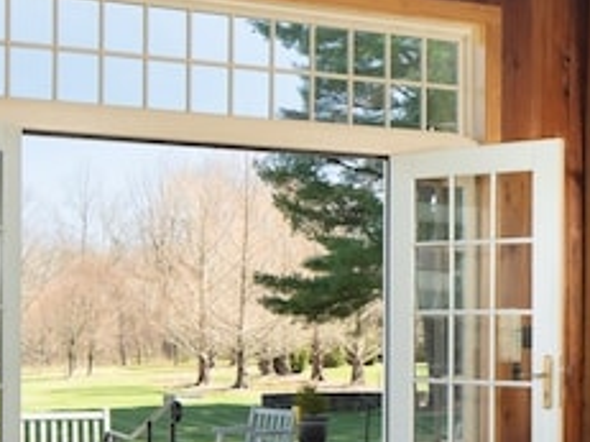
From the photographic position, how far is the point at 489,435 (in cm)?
531

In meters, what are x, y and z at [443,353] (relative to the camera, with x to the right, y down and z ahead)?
(0.72, 0.64, 5.39)

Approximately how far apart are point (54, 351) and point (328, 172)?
134 inches

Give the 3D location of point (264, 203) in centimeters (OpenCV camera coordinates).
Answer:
(-31, -17, 1200)

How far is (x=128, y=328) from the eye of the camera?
39.7 feet

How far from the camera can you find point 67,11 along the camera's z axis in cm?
507

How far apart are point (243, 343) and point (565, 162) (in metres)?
7.17

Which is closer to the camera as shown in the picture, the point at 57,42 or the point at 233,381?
the point at 57,42

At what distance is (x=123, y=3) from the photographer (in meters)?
5.15

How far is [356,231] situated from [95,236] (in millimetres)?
2643

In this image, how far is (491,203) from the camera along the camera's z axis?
537cm

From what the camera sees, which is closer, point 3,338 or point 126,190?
point 3,338

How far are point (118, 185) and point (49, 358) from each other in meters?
1.97

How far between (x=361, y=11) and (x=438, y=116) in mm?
654

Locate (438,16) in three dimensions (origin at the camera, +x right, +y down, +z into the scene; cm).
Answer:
(69, -98, 555)

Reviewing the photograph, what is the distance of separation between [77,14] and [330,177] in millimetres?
6520

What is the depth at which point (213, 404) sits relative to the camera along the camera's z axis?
12261 millimetres

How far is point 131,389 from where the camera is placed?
12.2m

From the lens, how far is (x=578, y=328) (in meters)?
5.61

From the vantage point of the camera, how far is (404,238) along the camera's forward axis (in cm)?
548

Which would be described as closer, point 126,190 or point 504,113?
point 504,113
